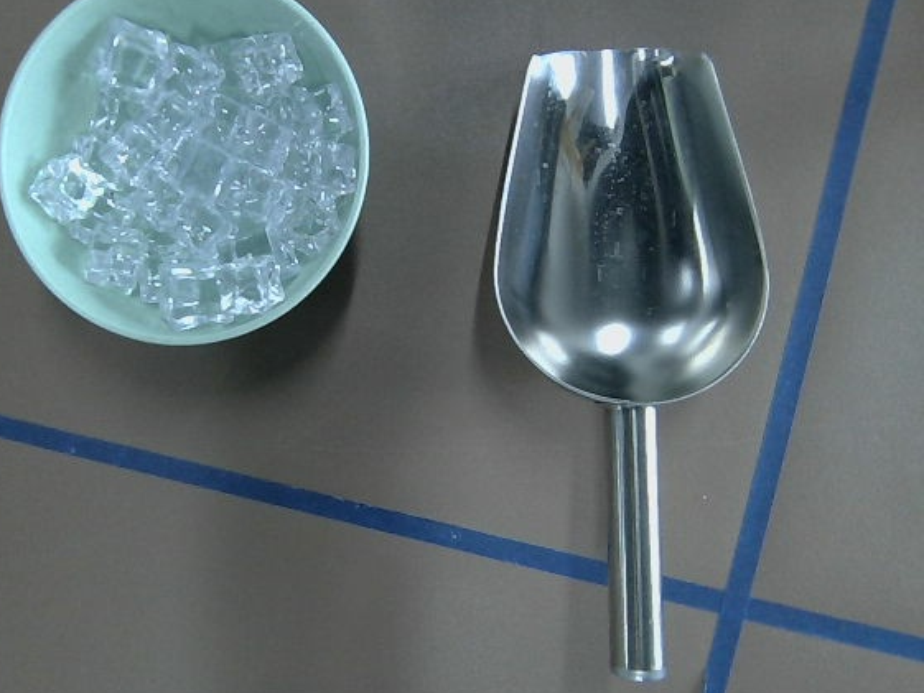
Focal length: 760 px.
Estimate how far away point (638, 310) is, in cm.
29.0
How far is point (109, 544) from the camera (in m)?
0.333
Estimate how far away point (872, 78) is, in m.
0.309
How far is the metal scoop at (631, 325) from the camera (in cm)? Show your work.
Real size ~ 23.5 cm
Edge pixels: (631, 50), (631, 679)
Size in the image = 679 - 50 = 629 px
Depth = focal length * real size / size in the image = 760 * 23.5 / 629 = 28.4 cm
